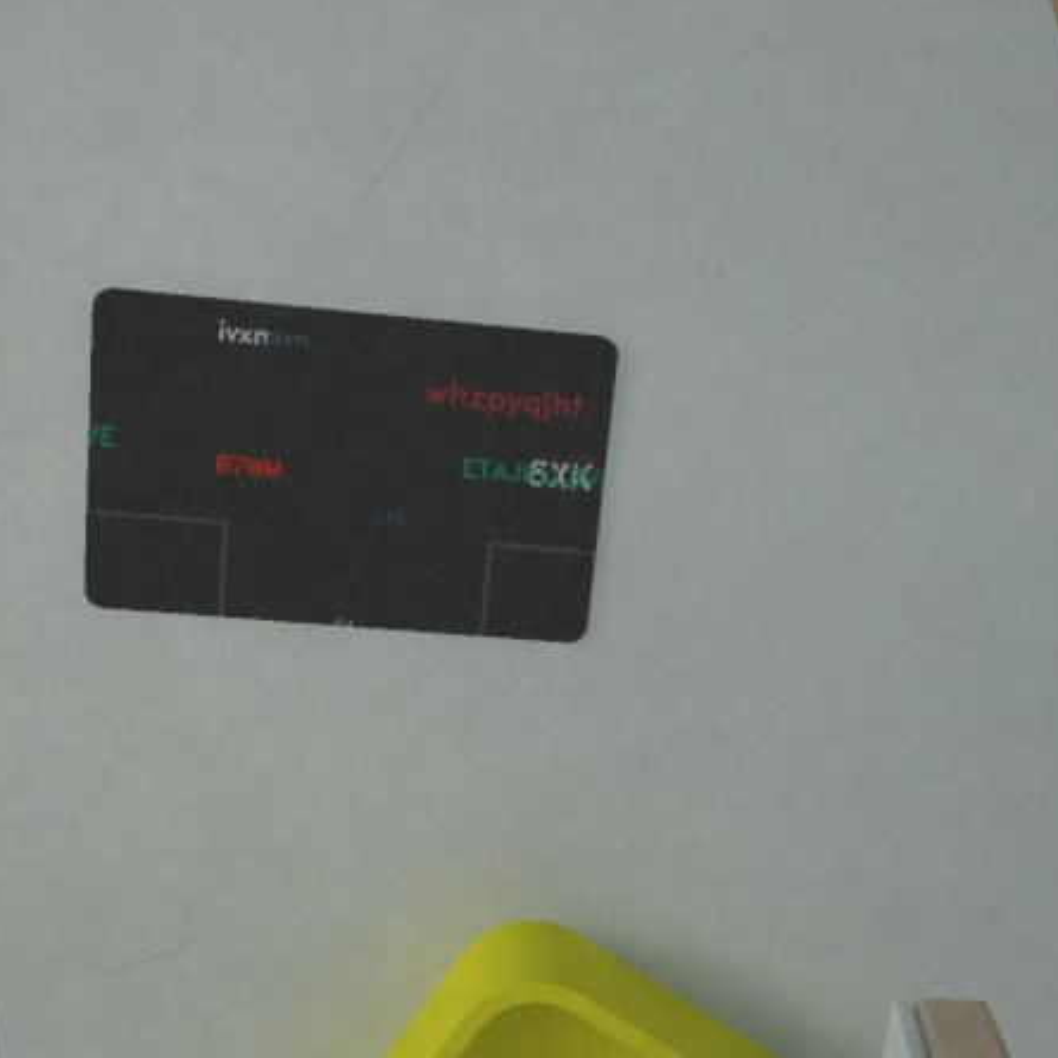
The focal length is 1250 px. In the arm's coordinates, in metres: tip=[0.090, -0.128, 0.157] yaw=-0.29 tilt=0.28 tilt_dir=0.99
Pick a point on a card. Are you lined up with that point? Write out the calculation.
Card: at (343, 467)
Going straight down, the gripper lands at: (450, 629)
Offset right in the picture ≈ -0.018 m
Offset up in the picture ≈ 0.029 m
Picture right, in the arm's axes = (cos(yaw), sin(yaw)) = (cos(-0.29), sin(-0.29)) = (0.958, -0.286)
Picture up, in the arm's axes = (-sin(yaw), cos(yaw)) = (0.286, 0.958)
Move = offset right * picture right + offset up * picture up = -0.018 * (0.958, -0.286) + 0.029 * (0.286, 0.958) = (-0.009, 0.033) m
Target = tip + move = (0.090, -0.128) + (-0.009, 0.033) = (0.081, -0.095) m
Length of the move = sqrt((-0.009)^2 + 0.033^2) = 0.034 m
Lined up (within 0.02 m)? 0.034 >= 0.02, so no
